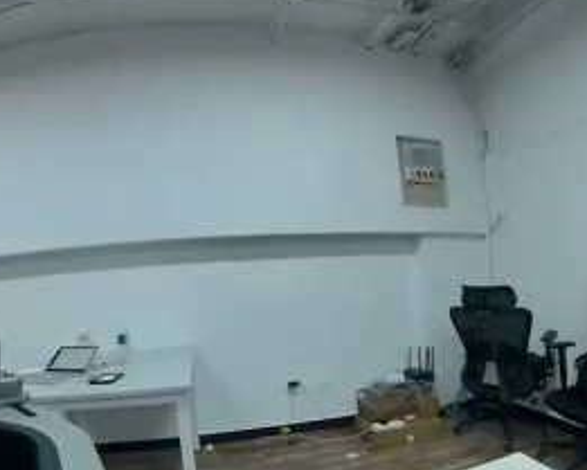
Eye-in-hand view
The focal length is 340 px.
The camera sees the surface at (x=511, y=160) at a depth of 2.40 metres.
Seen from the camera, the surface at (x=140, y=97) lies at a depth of 1.99 metres.
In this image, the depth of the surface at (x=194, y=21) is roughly 2.14 metres.
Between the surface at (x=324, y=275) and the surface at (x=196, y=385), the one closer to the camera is the surface at (x=196, y=385).
